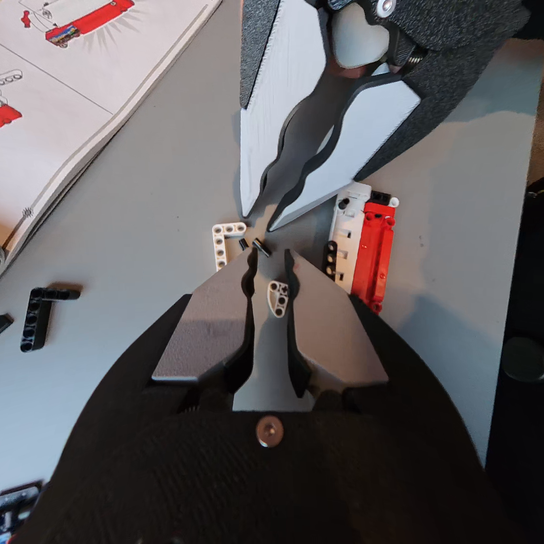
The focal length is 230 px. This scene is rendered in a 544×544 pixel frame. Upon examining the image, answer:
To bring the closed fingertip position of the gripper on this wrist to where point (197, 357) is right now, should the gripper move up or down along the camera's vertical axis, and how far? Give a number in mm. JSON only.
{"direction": "down", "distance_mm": 41}

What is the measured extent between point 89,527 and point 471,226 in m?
0.259

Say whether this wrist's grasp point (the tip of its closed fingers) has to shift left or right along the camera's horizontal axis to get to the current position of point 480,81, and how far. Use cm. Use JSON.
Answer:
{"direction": "right", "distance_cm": 18.7}

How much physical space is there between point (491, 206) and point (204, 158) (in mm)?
238

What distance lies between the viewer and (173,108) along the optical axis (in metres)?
0.172

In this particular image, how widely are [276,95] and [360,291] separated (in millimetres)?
128

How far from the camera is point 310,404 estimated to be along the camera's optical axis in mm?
159

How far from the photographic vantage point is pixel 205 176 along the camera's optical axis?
16.9cm

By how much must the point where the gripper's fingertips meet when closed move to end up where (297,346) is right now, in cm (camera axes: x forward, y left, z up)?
(-7.9, -0.8, -3.9)

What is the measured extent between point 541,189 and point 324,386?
1.416ft

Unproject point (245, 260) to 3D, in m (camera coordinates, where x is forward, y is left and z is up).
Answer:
(0.116, 0.014, 0.006)

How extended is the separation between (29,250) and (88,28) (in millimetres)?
169

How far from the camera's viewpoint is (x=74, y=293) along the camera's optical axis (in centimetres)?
14.6

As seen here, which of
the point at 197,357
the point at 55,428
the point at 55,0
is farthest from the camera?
the point at 55,0

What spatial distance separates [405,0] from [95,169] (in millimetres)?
190

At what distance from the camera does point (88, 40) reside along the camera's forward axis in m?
0.168

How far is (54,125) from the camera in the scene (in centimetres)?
15.5

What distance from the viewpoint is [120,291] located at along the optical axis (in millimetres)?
154

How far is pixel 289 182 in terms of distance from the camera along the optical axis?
0.176 m

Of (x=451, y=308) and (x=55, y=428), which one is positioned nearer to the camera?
(x=55, y=428)

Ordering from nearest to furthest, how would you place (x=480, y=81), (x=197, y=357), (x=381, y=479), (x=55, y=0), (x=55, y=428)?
(x=381, y=479)
(x=197, y=357)
(x=55, y=428)
(x=55, y=0)
(x=480, y=81)

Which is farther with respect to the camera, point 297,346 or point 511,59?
point 511,59

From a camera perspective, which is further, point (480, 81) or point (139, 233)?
point (480, 81)

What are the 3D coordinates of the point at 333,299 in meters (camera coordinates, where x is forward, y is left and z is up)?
(0.092, -0.025, -0.011)

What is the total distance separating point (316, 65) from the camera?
0.093m

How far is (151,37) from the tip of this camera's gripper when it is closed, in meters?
0.189

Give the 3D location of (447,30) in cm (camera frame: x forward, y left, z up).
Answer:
(7.9, -6.1, 8.3)
